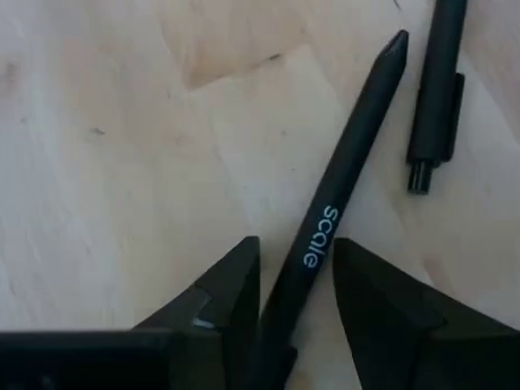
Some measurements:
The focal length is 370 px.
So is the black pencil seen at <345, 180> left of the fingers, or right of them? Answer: right
